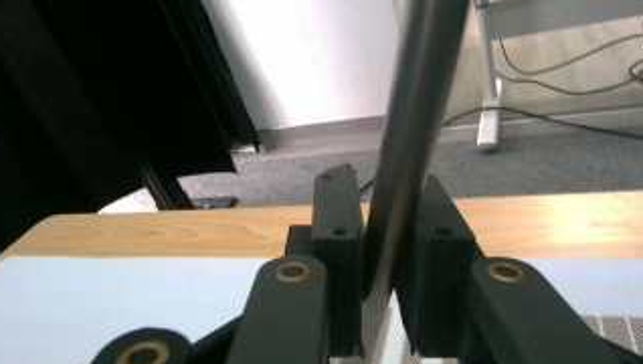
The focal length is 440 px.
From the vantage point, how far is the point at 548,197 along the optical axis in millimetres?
344

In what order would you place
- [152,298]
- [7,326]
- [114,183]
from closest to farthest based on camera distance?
[152,298] → [7,326] → [114,183]

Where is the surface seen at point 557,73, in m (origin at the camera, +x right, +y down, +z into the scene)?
(0.963, -0.442, 1.754)

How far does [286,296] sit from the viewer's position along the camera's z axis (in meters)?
0.066

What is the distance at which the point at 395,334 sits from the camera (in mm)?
261

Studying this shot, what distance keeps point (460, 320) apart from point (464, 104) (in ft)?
6.048

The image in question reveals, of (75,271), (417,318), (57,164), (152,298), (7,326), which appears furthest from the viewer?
(57,164)

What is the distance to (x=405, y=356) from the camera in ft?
0.812

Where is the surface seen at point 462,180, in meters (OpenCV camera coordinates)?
(0.455, -0.003, 1.407)

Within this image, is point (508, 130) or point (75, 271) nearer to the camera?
point (75, 271)

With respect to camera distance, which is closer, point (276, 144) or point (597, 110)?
point (597, 110)

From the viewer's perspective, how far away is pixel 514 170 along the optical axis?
1364 millimetres

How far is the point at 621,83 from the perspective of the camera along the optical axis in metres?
1.554

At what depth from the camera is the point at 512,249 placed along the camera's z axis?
12.32 inches

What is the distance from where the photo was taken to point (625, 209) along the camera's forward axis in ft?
1.016

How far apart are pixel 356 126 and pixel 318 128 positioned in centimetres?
17.7

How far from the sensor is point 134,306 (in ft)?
1.197

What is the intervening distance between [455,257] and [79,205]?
1.626m

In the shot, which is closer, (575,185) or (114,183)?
(575,185)

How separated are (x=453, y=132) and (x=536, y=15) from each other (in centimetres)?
49.1

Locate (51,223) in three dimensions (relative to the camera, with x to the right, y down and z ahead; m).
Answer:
(-0.360, 0.055, 0.595)

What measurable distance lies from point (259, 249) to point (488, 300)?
35.1 cm

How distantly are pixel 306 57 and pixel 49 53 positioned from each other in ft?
2.850
